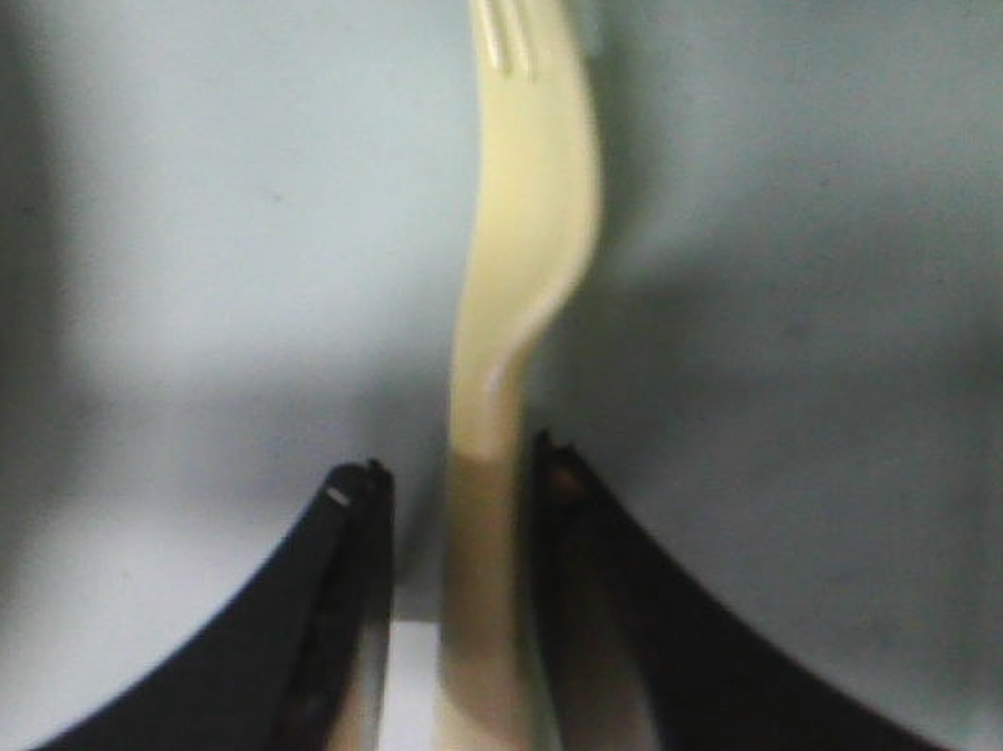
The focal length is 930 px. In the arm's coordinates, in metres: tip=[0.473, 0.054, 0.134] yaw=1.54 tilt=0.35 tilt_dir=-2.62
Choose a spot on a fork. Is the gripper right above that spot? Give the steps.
Fork: pixel (536, 203)
Spot straight below the gripper: (464, 530)
Offset right in the image ≈ 0.010 m
Offset up in the image ≈ 0.040 m
Image right, in the arm's axes = (cos(yaw), sin(yaw)) = (cos(1.54), sin(1.54)) = (0.031, 1.000)
Image up, in the arm's axes = (-sin(yaw), cos(yaw)) = (-1.000, 0.031)
Move = offset right × image right + offset up × image up = 0.010 × (0.031, 1.000) + 0.040 × (-1.000, 0.031) = (-0.040, 0.011) m
New position = tip + move = (0.473, 0.054) + (-0.040, 0.011) = (0.433, 0.065) m
Distance to move = √((-0.040)² + 0.011²) = 0.041 m
Lined up (within 0.02 m)? 0.041 ≥ 0.02, so no
